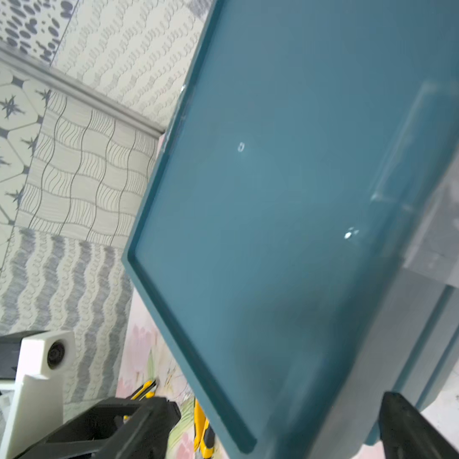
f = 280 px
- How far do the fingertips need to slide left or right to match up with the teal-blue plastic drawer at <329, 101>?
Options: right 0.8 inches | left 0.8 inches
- right 0.8 inches
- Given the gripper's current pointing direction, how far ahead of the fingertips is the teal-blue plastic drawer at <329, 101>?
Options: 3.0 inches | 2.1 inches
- 2.1 inches
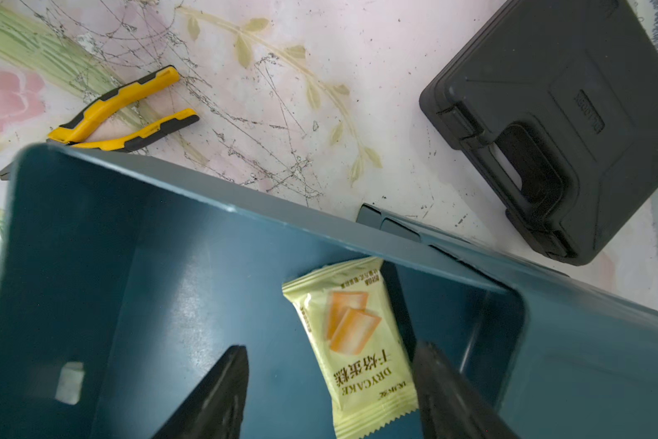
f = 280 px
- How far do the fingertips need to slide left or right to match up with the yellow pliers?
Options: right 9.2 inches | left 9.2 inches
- left 9.2 inches
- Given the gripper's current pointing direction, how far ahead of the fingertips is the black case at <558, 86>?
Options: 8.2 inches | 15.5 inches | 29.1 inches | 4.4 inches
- 8.2 inches
